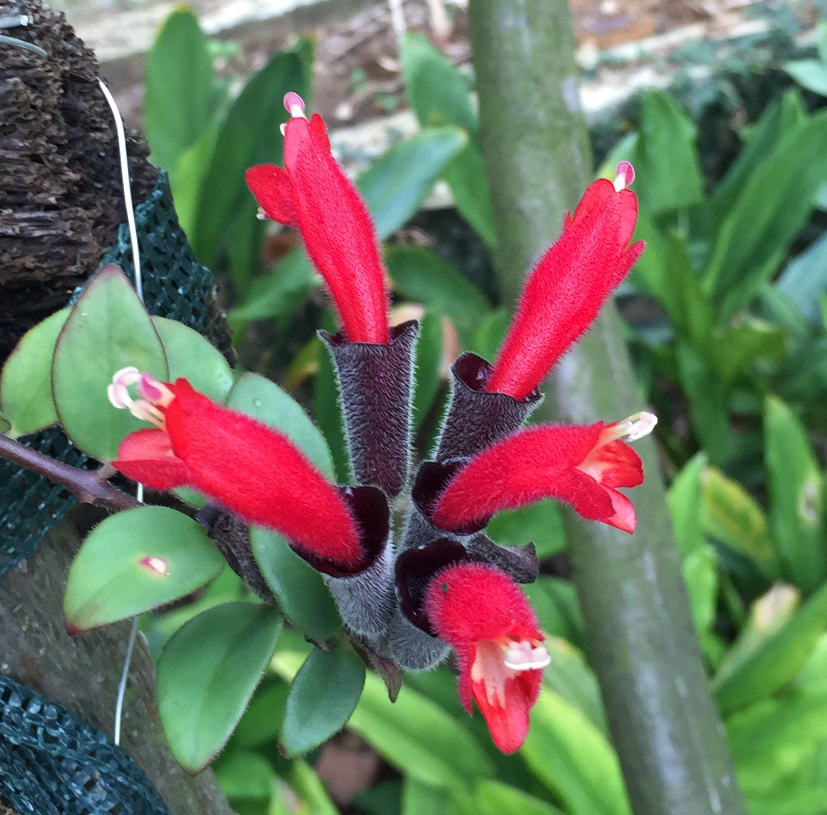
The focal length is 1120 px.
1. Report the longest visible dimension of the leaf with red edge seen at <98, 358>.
approximately 4.1 centimetres
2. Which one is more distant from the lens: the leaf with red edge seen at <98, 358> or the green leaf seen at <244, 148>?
the green leaf
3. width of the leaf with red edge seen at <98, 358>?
approximately 2.5 centimetres
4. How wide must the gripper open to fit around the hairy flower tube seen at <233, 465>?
approximately 1.7 centimetres
